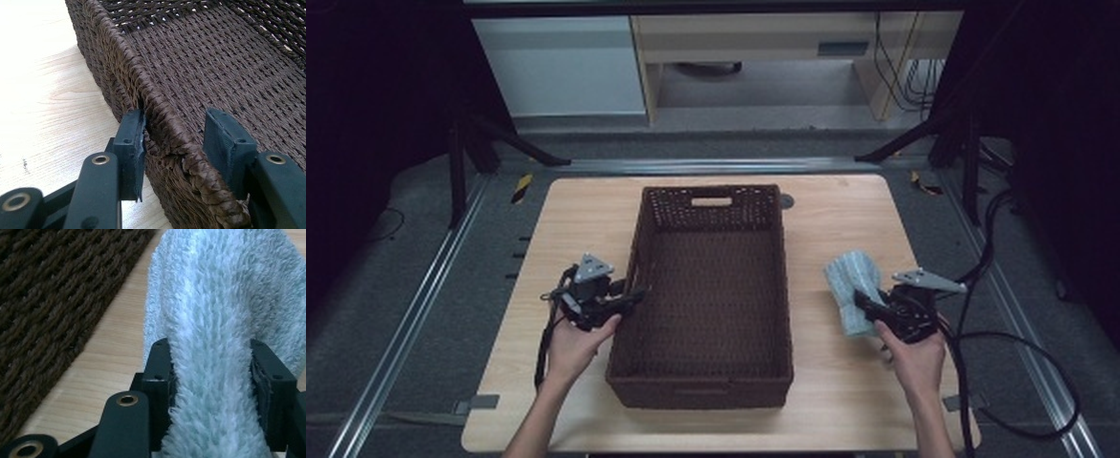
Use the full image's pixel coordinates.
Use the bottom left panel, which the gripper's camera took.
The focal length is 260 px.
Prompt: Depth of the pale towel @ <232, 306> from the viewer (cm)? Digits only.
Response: 8.2

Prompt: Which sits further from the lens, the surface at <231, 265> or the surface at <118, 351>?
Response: surface at <118, 351>

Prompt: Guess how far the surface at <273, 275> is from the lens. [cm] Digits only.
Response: 9.6

